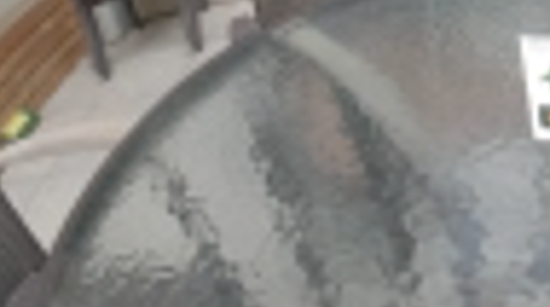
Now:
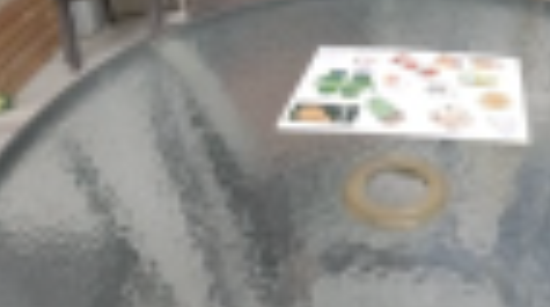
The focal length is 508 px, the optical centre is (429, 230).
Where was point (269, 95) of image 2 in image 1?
[491, 96]
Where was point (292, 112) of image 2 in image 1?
[536, 118]
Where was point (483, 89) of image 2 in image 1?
out of view
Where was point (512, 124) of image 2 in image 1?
out of view
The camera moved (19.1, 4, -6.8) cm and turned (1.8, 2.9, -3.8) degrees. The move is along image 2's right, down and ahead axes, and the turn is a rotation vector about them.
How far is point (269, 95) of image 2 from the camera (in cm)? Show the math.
In image 1: (491, 96)
Lens distortion: too large to triangulate
Depth ≈ 46.4 cm
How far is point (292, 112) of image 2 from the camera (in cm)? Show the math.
In image 1: (536, 118)
Lens distortion: too large to triangulate
Depth ≈ 44.2 cm
